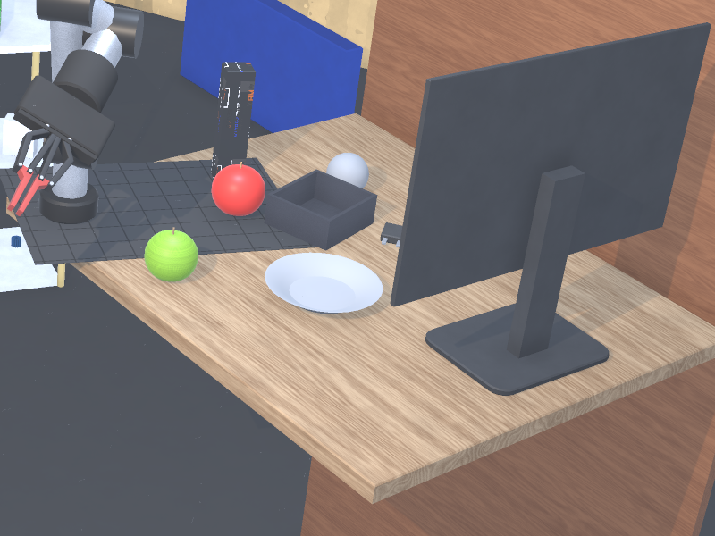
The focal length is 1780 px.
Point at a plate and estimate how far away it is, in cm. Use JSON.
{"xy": [323, 282], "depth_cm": 252.9}
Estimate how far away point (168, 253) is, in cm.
244.0
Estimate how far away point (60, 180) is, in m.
2.571
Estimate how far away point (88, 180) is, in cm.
271.5
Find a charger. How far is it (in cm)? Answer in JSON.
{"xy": [391, 234], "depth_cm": 266.5}
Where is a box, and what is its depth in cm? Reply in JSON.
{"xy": [233, 115], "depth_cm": 271.0}
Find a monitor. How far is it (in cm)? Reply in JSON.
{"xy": [540, 189], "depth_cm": 230.0}
